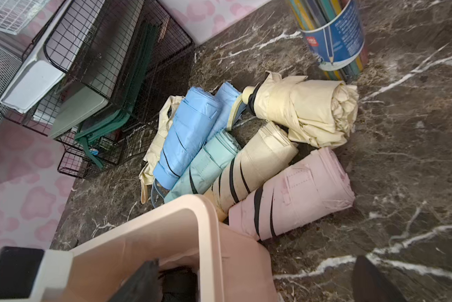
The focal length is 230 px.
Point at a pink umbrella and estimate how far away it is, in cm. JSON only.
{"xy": [293, 192], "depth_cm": 25.4}
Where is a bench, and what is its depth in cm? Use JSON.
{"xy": [450, 149], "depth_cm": 23.0}
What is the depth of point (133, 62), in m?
0.501
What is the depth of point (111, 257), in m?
0.274
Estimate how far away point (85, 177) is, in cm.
69.8
